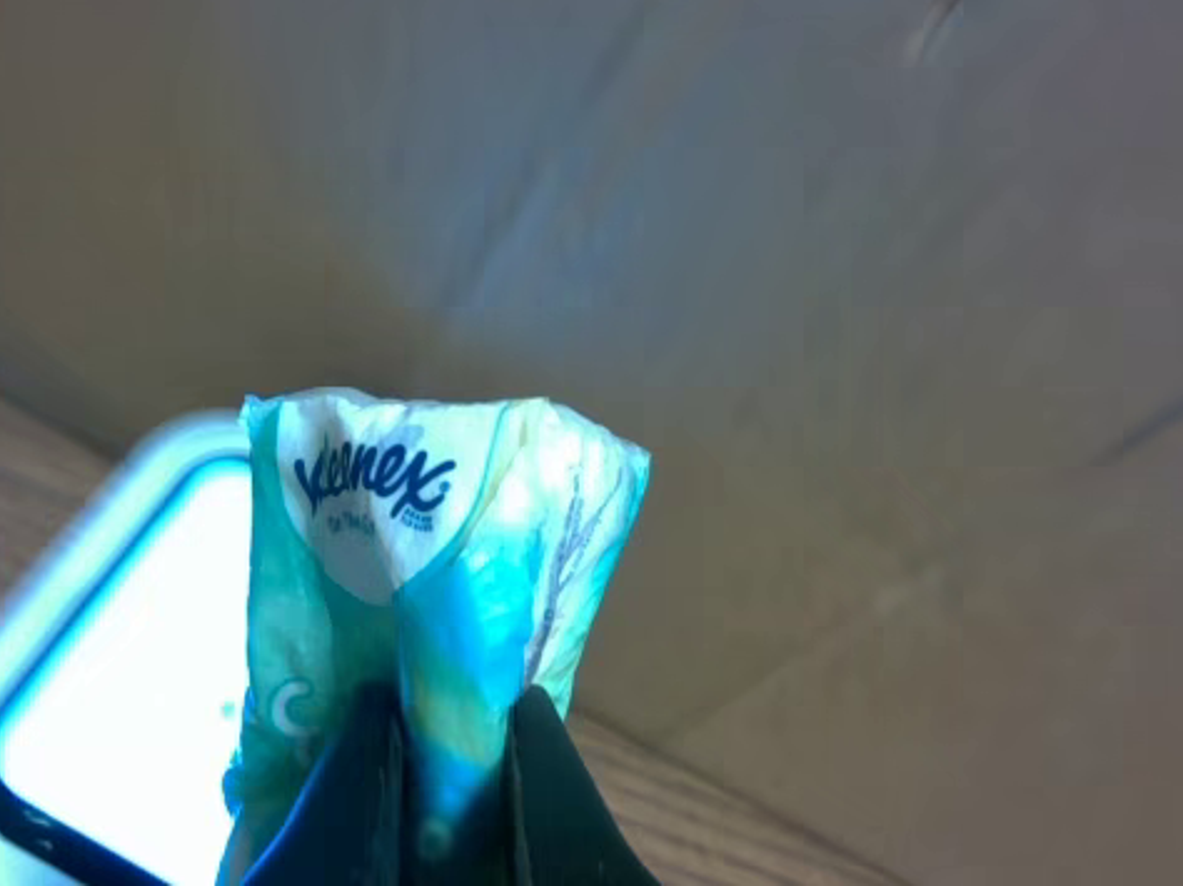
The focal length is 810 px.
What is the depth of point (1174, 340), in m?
0.163
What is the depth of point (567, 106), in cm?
16.8
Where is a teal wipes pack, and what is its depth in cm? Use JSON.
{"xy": [443, 512], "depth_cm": 8.0}
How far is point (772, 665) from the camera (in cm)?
25.3
